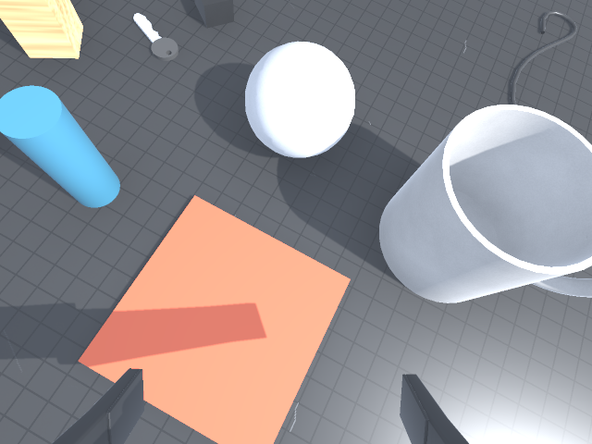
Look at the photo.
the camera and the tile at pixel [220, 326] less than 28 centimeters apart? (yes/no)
yes
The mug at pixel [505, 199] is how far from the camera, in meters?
The camera is 0.228 meters from the mug at pixel [505, 199].
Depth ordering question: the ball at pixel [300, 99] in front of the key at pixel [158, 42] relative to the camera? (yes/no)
yes
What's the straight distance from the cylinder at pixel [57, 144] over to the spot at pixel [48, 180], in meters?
Around 0.077 meters.
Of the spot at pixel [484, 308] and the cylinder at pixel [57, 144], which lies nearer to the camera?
Pretty sure it's the cylinder at pixel [57, 144].
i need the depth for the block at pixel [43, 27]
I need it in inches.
I'd estimate 9.1 inches.
